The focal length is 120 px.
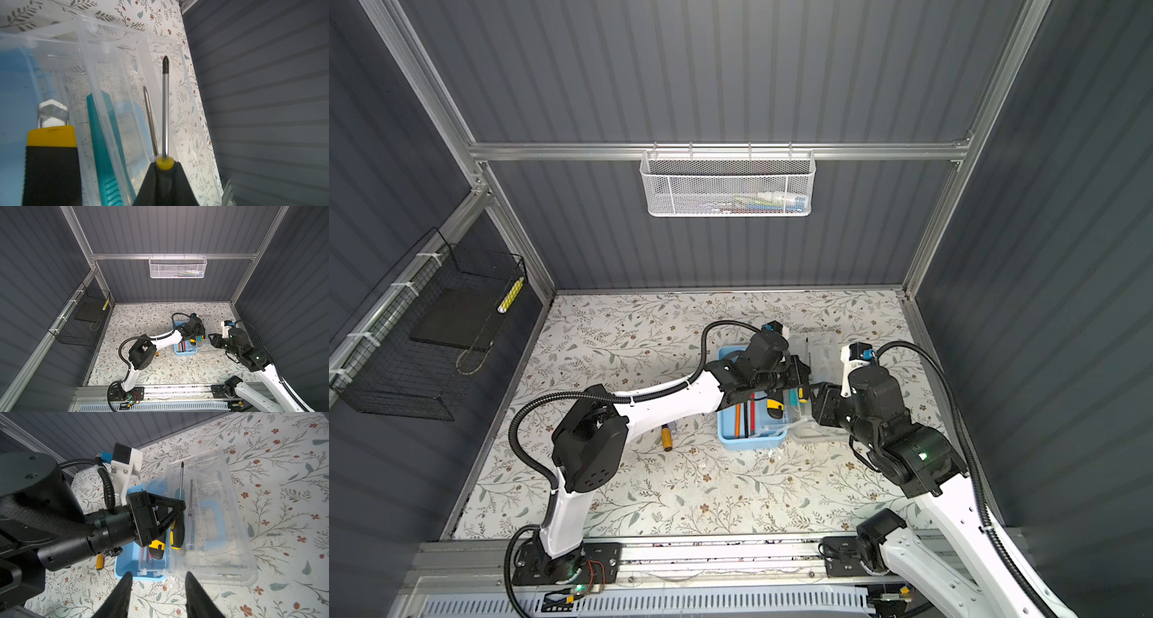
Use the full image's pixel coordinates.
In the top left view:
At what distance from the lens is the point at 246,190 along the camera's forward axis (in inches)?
17.48

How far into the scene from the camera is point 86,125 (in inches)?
7.12

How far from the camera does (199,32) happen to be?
1.597 ft

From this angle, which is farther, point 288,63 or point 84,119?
point 288,63

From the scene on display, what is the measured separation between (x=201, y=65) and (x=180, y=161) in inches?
14.66

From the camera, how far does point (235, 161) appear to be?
45.6 cm

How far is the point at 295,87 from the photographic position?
31.5cm

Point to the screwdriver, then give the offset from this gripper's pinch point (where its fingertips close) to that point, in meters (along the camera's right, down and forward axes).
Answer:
(165,115), offset (0.002, -0.042, -0.012)

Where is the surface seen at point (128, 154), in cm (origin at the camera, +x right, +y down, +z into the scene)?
(-6.9, 9.0, 21.8)

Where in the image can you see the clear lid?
[189, 124]

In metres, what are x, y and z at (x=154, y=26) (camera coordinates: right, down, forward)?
(-0.028, -0.204, 0.331)

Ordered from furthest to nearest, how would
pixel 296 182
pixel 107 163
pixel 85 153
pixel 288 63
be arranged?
pixel 296 182 > pixel 288 63 > pixel 85 153 > pixel 107 163

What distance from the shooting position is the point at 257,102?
1.242 feet

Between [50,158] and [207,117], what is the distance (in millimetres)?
508

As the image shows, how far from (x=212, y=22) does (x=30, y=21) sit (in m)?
0.50

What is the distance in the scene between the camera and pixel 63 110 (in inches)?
4.12

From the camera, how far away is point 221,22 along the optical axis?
16.55 inches

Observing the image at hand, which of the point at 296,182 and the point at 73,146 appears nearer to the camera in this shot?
the point at 73,146

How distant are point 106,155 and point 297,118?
47.6 centimetres
